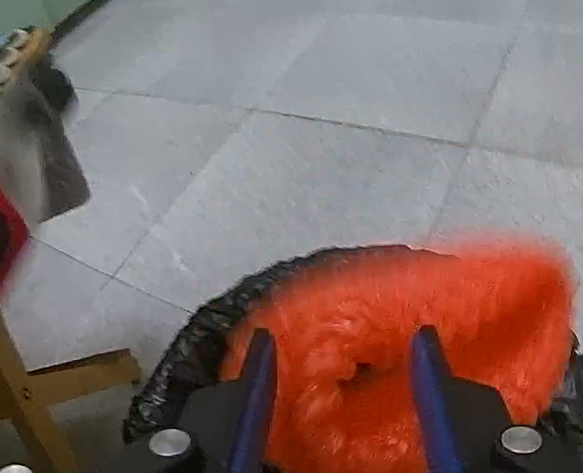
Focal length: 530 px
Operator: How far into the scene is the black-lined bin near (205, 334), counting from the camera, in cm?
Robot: roughly 42.3 cm
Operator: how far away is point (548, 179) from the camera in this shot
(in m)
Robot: roughly 0.835 m
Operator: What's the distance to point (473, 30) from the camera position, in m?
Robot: roughly 1.194 m
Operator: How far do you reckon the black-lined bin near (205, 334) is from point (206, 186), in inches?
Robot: roughly 24.9 in
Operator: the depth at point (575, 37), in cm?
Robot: roughly 109.5 cm
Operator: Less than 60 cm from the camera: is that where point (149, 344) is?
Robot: no
